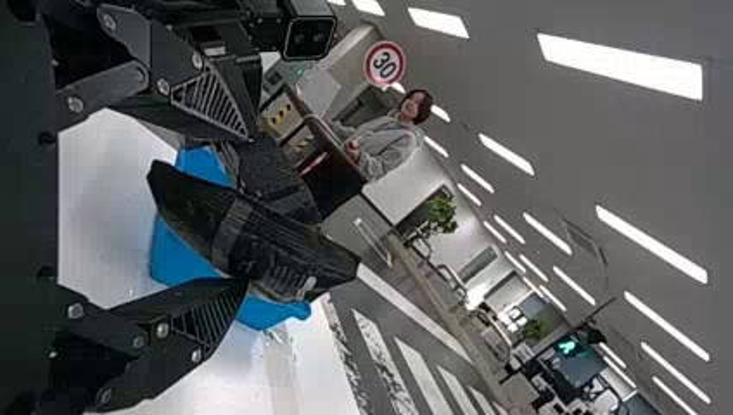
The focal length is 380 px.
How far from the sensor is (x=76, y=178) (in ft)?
1.370

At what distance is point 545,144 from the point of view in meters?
4.522

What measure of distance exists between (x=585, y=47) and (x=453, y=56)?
2470 millimetres

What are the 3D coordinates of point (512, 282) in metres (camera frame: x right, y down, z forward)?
(3.037, 1.668, 8.111)

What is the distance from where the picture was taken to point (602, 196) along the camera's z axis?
13.851ft

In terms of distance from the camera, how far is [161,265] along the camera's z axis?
41.6 centimetres

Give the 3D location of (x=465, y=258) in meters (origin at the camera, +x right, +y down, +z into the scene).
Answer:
(2.027, 1.143, 8.135)

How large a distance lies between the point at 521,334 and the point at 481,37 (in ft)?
19.912

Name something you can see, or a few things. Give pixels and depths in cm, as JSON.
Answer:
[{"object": "held packet", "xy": [260, 237], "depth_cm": 20.4}]

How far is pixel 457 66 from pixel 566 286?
509.1 cm

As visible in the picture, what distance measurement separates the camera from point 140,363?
0.138m

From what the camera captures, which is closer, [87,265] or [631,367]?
[87,265]

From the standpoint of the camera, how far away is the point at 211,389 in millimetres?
387

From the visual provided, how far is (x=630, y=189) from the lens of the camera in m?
3.644

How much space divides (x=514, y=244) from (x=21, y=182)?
338.40 inches

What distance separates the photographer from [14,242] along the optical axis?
9.1 centimetres

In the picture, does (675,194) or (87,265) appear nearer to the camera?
(87,265)

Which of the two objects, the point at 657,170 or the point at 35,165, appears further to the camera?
the point at 657,170
